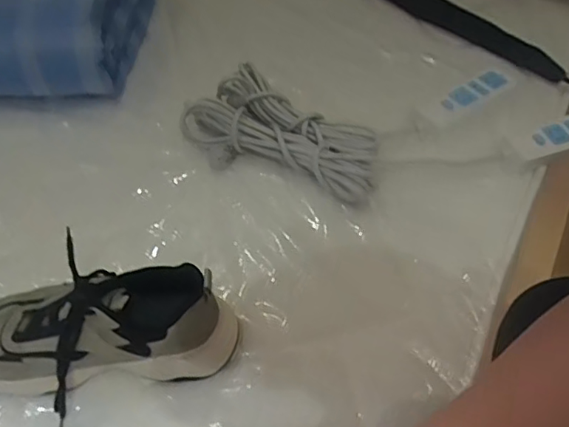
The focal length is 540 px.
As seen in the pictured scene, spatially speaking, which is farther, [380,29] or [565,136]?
[380,29]

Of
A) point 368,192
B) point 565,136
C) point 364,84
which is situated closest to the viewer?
point 368,192

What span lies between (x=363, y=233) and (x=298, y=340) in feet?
0.504

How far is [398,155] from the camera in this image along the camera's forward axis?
0.698 m

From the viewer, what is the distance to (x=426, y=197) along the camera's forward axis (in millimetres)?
704

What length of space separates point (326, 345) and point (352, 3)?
57.3 centimetres

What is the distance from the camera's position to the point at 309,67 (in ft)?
2.817

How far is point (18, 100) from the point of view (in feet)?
2.438

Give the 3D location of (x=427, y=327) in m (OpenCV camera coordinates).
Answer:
(0.157, 0.125, 0.591)

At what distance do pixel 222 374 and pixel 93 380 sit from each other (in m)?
0.126

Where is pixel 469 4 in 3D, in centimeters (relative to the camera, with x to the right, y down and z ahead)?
(31.9, -36.0, 92.9)

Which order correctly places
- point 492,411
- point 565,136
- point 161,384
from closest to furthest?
1. point 492,411
2. point 161,384
3. point 565,136

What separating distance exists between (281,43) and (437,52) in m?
0.246

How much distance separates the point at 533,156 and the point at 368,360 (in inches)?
14.26

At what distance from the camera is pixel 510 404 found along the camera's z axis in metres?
0.290

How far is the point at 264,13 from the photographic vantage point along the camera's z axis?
0.888 metres

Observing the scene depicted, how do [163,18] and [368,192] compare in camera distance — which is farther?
[163,18]

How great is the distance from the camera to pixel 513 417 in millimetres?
286

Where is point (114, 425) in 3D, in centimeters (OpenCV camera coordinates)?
(-15.9, 19.9, 50.6)

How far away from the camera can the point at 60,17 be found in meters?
0.653

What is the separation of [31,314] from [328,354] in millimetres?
296

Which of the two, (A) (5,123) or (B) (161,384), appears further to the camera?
(A) (5,123)

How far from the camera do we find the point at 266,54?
2.900 feet
